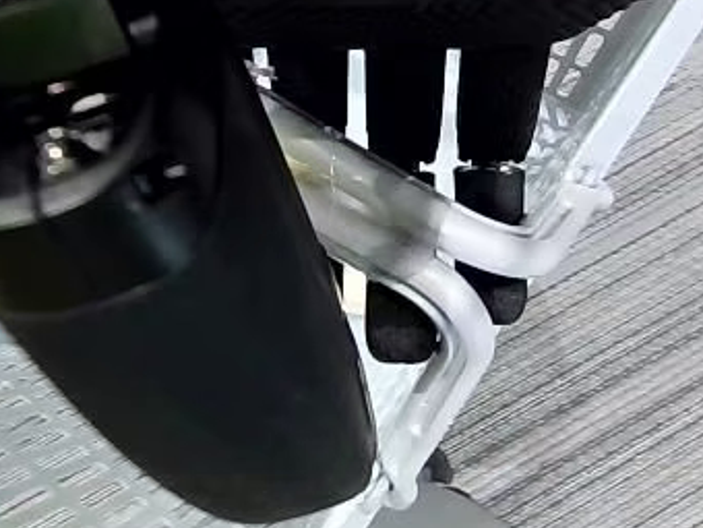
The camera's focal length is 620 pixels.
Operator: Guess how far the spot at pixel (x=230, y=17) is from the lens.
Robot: 0.062 meters
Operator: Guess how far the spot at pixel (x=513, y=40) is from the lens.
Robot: 0.077 meters
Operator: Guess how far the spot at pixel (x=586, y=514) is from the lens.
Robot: 0.574 meters
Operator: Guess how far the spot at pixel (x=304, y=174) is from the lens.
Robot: 0.121 meters
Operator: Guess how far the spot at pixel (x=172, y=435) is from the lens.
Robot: 0.073 meters
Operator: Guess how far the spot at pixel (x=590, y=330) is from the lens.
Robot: 0.602 meters
